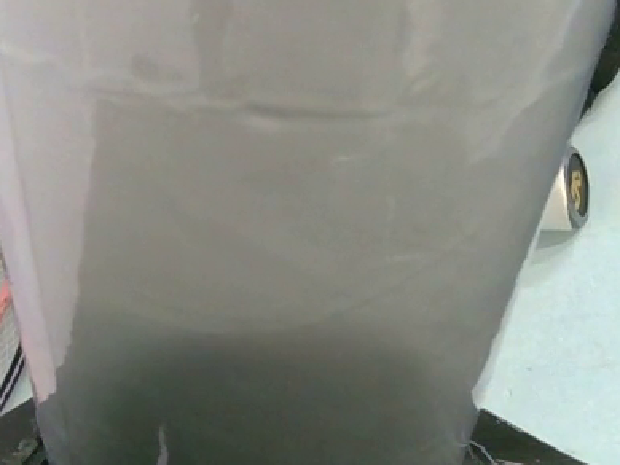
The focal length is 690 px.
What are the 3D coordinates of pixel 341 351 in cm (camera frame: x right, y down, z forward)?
(0.3, 1.1, 6.2)

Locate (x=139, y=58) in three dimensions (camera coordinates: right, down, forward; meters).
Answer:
(-0.012, -0.013, 0.049)

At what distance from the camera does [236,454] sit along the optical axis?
0.218 ft

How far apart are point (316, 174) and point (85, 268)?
0.074 feet

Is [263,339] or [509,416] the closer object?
[263,339]

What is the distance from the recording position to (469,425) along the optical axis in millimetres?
81

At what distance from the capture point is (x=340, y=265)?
5.7cm

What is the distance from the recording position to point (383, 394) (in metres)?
0.066

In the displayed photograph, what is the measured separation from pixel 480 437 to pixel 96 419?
5.1 centimetres

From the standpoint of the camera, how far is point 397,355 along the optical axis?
64 millimetres

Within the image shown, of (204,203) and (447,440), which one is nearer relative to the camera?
(204,203)

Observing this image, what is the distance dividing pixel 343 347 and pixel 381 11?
1.13 inches

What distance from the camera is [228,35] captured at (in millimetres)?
48

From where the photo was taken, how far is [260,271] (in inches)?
2.24

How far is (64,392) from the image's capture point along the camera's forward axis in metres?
0.070

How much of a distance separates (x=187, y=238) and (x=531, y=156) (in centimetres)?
3.0

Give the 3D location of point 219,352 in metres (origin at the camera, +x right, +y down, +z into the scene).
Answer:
(-0.008, 0.011, 0.061)

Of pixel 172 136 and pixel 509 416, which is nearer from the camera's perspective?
pixel 172 136

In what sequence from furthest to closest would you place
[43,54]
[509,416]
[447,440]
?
[509,416], [447,440], [43,54]

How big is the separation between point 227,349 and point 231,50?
0.026 m

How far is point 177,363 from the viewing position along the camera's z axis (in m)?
0.062

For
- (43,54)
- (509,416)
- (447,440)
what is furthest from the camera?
(509,416)
